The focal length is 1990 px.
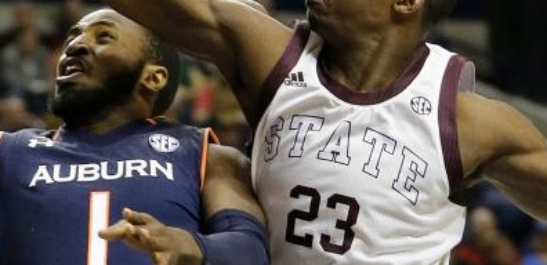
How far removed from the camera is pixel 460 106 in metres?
5.19

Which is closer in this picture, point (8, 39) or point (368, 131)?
point (368, 131)

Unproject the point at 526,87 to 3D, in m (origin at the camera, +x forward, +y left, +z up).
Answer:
(19.73, -2.50, 0.44)

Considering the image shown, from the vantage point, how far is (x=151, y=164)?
5195mm

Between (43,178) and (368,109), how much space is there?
861 millimetres

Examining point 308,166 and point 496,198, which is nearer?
point 308,166

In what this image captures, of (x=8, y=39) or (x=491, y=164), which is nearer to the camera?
(x=491, y=164)

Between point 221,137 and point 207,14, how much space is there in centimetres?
903

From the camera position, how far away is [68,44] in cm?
536

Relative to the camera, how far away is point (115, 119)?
538 centimetres

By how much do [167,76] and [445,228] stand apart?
0.87 meters

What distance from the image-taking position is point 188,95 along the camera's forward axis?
48.4 ft

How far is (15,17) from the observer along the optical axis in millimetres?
16015

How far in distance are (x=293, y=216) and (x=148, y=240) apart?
72cm

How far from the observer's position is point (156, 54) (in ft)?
17.7

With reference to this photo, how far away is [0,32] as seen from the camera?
16434mm

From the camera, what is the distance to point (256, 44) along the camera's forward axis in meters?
5.19

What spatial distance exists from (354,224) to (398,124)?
11.1 inches

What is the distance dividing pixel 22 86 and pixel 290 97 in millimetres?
10036

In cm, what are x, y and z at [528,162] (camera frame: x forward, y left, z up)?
(518, -66, -8)

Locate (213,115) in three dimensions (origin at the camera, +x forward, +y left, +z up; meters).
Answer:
(14.61, 0.44, 0.13)
